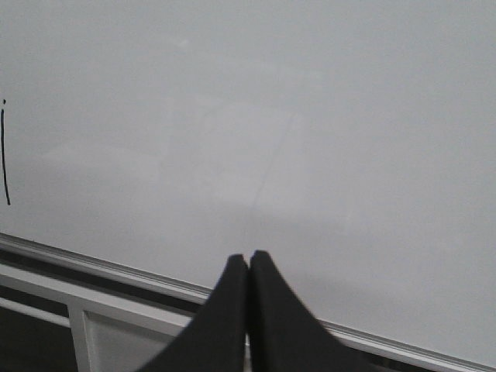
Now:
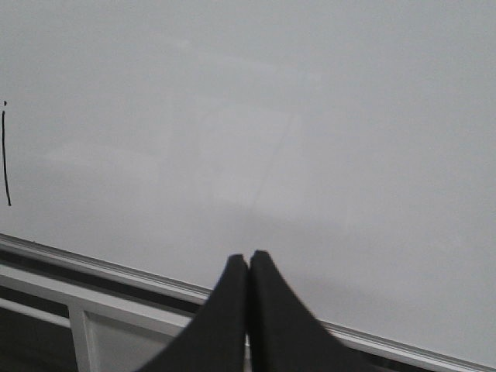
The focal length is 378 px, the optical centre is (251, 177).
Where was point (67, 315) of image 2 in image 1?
[67, 315]
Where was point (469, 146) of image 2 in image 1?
[470, 146]
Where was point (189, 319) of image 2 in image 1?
[189, 319]
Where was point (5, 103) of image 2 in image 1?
[4, 101]
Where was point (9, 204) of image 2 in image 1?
[8, 204]
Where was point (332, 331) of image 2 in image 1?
[332, 331]
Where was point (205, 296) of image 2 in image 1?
[206, 296]
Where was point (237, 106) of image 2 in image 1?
[238, 105]
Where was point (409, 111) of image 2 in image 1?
[411, 110]
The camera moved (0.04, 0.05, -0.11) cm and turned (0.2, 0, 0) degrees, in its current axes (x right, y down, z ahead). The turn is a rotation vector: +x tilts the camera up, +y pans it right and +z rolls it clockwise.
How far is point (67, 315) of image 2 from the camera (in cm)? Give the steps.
Same point in image 1: (67, 315)
Lens distortion: small
With the camera's turn undone = (67, 315) rotated by (-0.2, 0, 0) degrees = (67, 316)
Parallax in y = 316 - 315 = 1 px, too small to triangulate
Depth by eye ~ 43.9 cm
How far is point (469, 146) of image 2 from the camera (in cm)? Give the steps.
Same point in image 1: (470, 146)
Lens distortion: small
With the camera's turn undone = (470, 146) rotated by (-0.2, 0, 0) degrees = (470, 147)
Parallax in x = 470 - 469 = 1 px, too small to triangulate
Depth by eye ~ 25.6 cm
